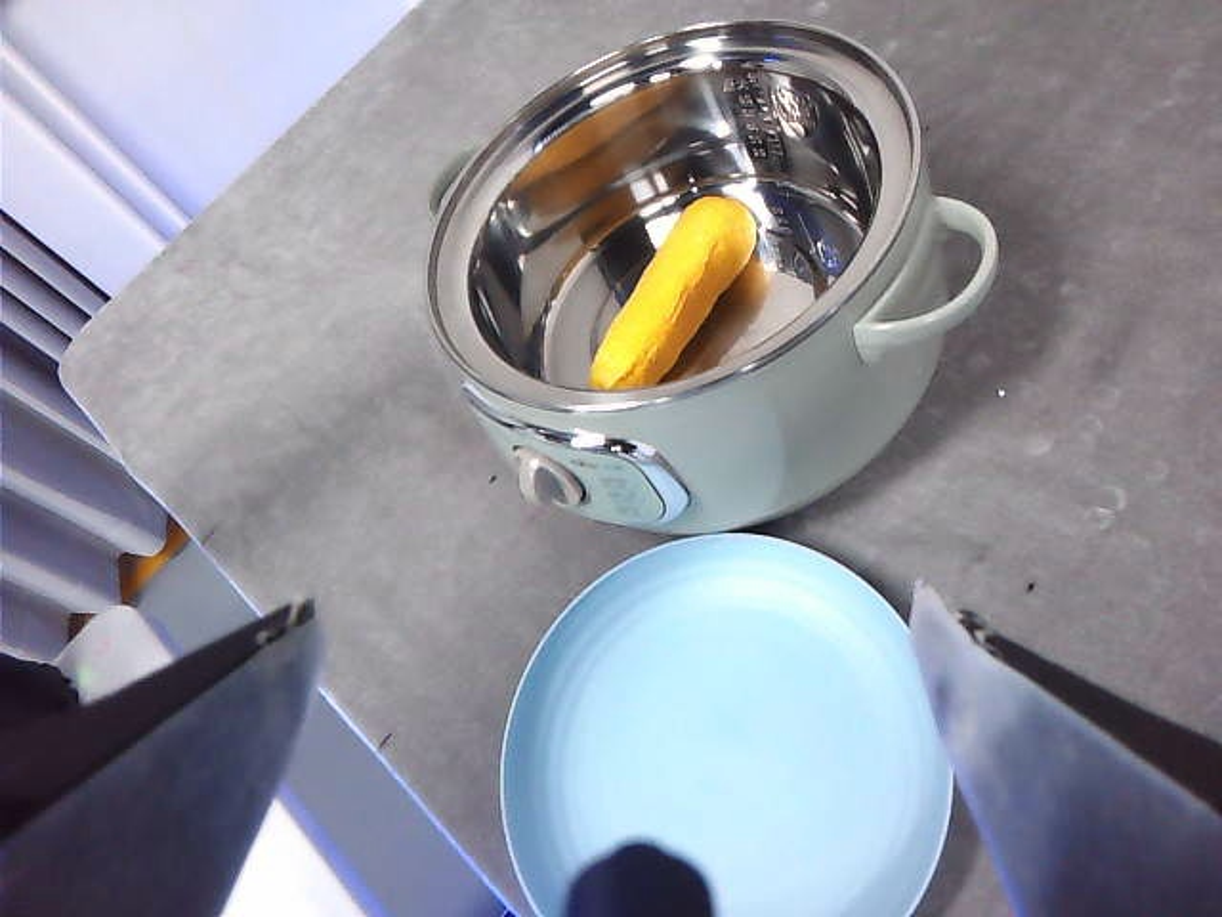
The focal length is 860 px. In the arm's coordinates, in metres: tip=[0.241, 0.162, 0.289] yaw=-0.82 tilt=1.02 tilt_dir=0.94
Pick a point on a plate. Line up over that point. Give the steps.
Plate: pixel (575, 767)
Going straight down, the gripper lands at: (825, 903)
Gap right in the image ≈ -0.109 m
Gap up in the image ≈ 0.062 m
Image right, in the arm's axes = (cos(yaw), sin(yaw)) = (cos(-0.82), sin(-0.82)) = (0.682, -0.731)
Image up, in the arm's axes = (-sin(yaw), cos(yaw)) = (0.731, 0.682)
Move = gap right × image right + gap up × image up = -0.109 × (0.682, -0.731) + 0.062 × (0.731, 0.682) = (-0.029, 0.122) m
New position = tip + move = (0.241, 0.162) + (-0.029, 0.122) = (0.212, 0.284) m
Length of the move = √((-0.029)² + 0.122²) = 0.125 m
Already lined up (within 0.02 m)? 0.125 ≥ 0.02, so no
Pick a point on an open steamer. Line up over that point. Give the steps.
Open steamer: pixel (764, 449)
Going straight down, the gripper lands at: (825, 903)
Gap right in the image ≈ 0.005 m, after correcting for the viewing angle (in raw pixels, the point is left of the landing spot)
Gap up in the image ≈ 0.164 m
Image right, in the arm's axes = (cos(yaw), sin(yaw)) = (cos(-0.82), sin(-0.82)) = (0.682, -0.731)
Image up, in the arm's axes = (-sin(yaw), cos(yaw)) = (0.731, 0.682)
Move = gap right × image right + gap up × image up = 0.005 × (0.682, -0.731) + 0.164 × (0.731, 0.682) = (0.123, 0.108) m
New position = tip + move = (0.241, 0.162) + (0.123, 0.108) = (0.364, 0.270) m
Length of the move = √(0.123² + 0.108²) = 0.164 m
Already lined up (within 0.02 m)? 0.164 ≥ 0.02, so no
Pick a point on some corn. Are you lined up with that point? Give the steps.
Corn: pixel (673, 291)
Going straight down, the gripper lands at: (825, 903)
Gap right in the image ≈ -0.031 m
Gap up in the image ≈ 0.264 m
Image right, in the arm's axes = (cos(yaw), sin(yaw)) = (cos(-0.82), sin(-0.82)) = (0.682, -0.731)
Image up, in the arm's axes = (-sin(yaw), cos(yaw)) = (0.731, 0.682)
Move = gap right × image right + gap up × image up = -0.031 × (0.682, -0.731) + 0.264 × (0.731, 0.682) = (0.172, 0.203) m
New position = tip + move = (0.241, 0.162) + (0.172, 0.203) = (0.413, 0.365) m
Length of the move = √(0.172² + 0.203²) = 0.266 m
Lined up (within 0.02 m)? 0.266 ≥ 0.02, so no
